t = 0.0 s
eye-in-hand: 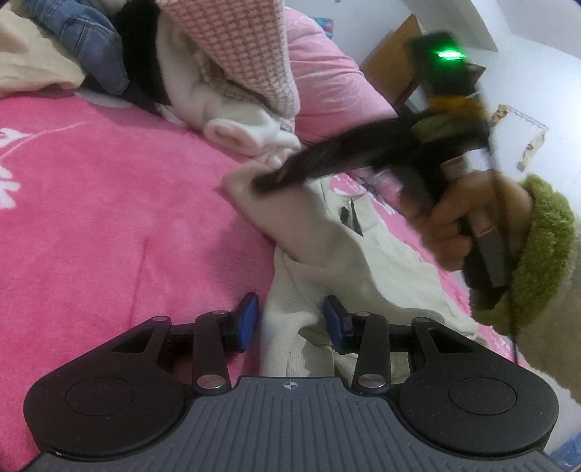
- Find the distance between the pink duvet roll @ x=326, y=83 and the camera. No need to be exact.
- The camera is 55 cm from the pink duvet roll @ x=326, y=83.
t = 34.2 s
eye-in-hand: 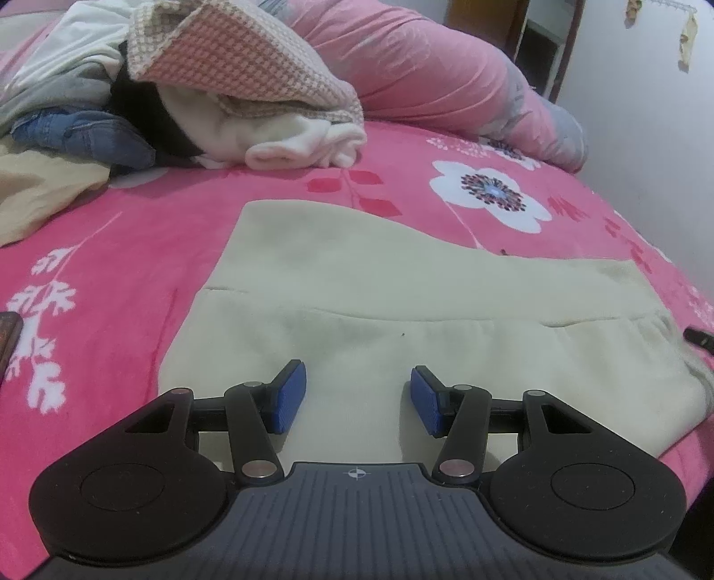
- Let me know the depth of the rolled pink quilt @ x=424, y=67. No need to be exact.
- The rolled pink quilt @ x=424, y=67 sits about 54 cm away.
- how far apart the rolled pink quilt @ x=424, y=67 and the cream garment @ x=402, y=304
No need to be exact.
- Approximately 58 cm.
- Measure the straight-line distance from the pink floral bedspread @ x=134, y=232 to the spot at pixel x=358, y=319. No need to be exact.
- Somewhere around 22 cm.
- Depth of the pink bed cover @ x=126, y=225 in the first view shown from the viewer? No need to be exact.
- Estimated at 13 cm.
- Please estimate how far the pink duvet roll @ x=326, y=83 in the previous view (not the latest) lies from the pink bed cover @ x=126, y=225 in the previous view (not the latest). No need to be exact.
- Approximately 57 cm.
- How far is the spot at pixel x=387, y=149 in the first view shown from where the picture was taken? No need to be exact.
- Looks like 13 cm.
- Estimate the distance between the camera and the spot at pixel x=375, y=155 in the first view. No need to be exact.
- Estimated at 14 cm.
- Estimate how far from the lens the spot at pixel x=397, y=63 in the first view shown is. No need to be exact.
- It's 199 cm away.
